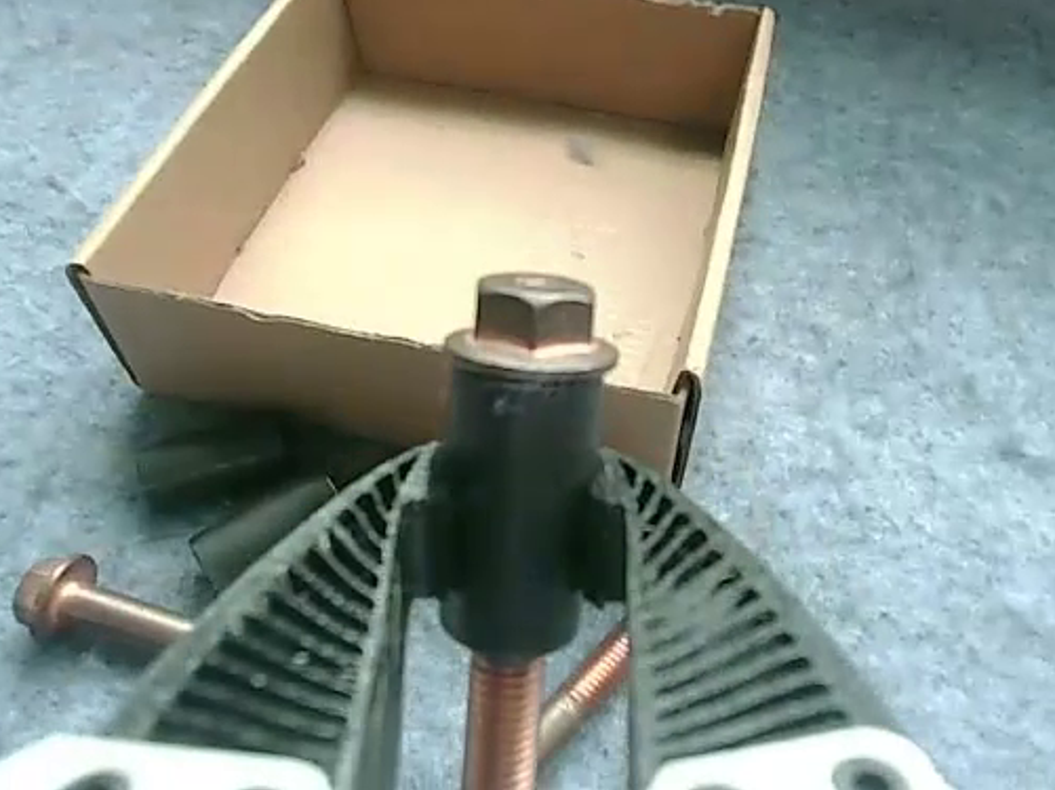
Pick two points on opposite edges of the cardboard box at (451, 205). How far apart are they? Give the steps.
Physical size ≈ 14.9 cm
Edge pixels: (153, 157), (728, 250)
Size in the image = √((728 - 153)² + (250 - 157)²) = 582 px
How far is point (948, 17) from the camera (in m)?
0.386
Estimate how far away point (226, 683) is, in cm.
8.3
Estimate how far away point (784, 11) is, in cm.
38.7
